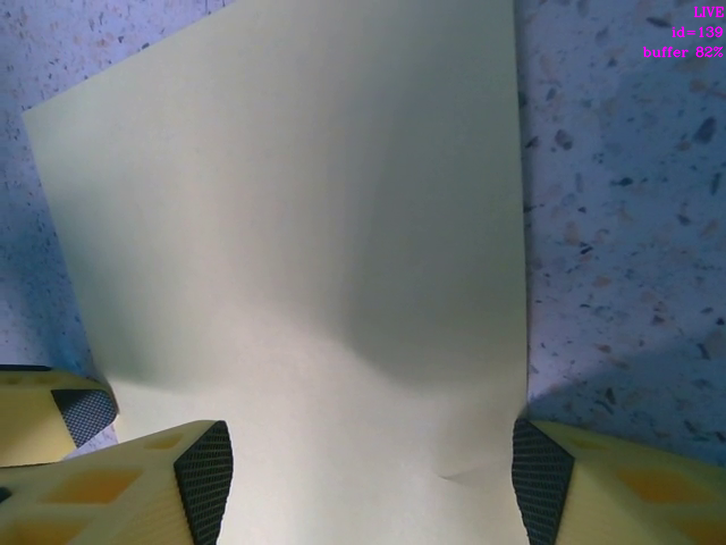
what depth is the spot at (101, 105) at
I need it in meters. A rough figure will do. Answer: Seen from the camera, the spot at (101, 105) lies at a depth of 0.14 metres.
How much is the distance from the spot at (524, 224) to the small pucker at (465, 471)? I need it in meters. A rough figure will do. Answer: The spot at (524, 224) and the small pucker at (465, 471) are 0.06 metres apart.
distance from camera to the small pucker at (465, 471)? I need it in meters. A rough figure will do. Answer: From the viewpoint of this photo, the small pucker at (465, 471) is 0.10 metres away.
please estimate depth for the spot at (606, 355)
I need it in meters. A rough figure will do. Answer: The camera is separated from the spot at (606, 355) by 0.08 metres.
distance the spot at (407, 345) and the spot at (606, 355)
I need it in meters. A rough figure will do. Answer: The straight-line distance between the spot at (407, 345) and the spot at (606, 355) is 0.04 metres.
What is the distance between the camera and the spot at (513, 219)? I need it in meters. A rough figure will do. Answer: The distance from the camera to the spot at (513, 219) is 0.08 metres.
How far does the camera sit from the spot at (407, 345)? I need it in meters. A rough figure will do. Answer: The spot at (407, 345) appears at a camera distance of 0.10 metres.
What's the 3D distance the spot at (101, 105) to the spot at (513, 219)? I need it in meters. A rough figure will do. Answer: The straight-line distance between the spot at (101, 105) and the spot at (513, 219) is 0.14 metres.
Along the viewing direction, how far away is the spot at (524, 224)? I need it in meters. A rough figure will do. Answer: The spot at (524, 224) has a depth from the camera of 0.08 metres.
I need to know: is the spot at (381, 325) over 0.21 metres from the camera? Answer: no
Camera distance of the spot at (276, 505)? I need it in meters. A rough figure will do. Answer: Measured from the camera, the spot at (276, 505) is 0.15 metres away.
